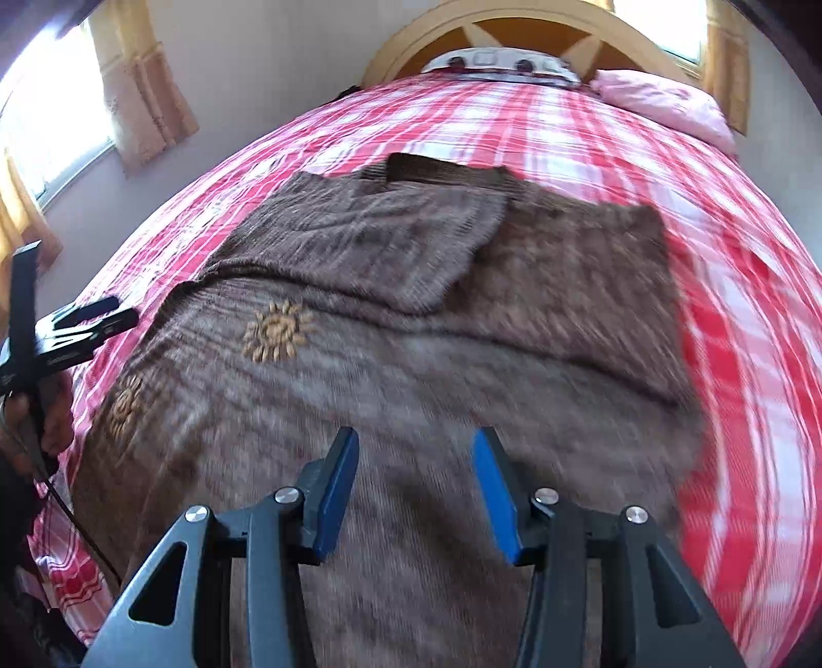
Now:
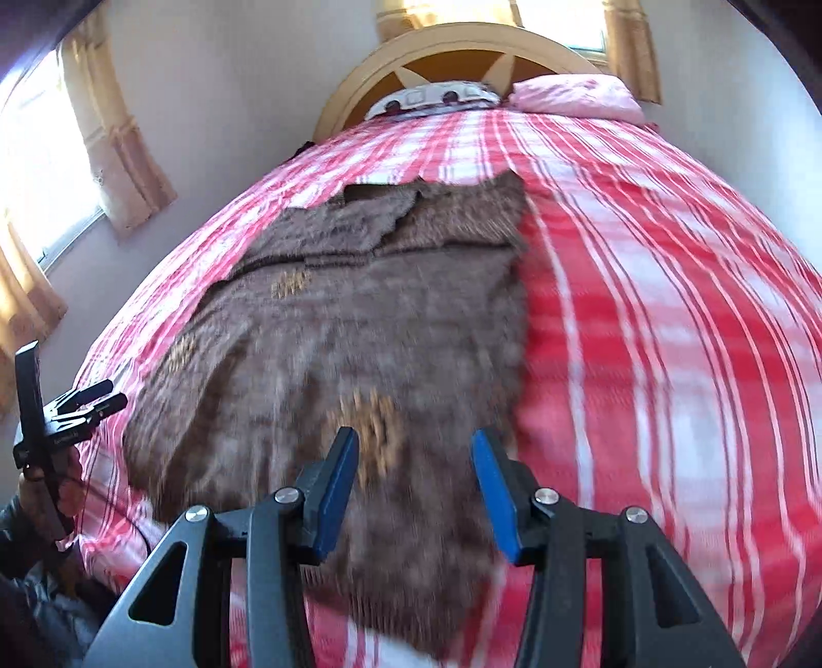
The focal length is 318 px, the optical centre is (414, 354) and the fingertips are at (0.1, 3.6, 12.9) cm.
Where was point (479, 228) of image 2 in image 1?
[622, 329]
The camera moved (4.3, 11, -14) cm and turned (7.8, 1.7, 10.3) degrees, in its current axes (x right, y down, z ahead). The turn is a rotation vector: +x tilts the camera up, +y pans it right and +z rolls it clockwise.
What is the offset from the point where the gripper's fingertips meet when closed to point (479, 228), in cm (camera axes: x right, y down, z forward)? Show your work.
In image 1: (622, 329)
Lens distortion: too large to triangulate
Depth by eye ≈ 29.3 cm
Right of the camera ≈ 6.5 cm
Down from the camera ≈ -12.5 cm
Offset = (right, down, depth) - fingertips = (6.5, -12.5, 29.3) - (0.1, 3.6, 12.9) = (6.4, -16.1, 16.4) cm
If I closed now, would that point be between the fingertips? no
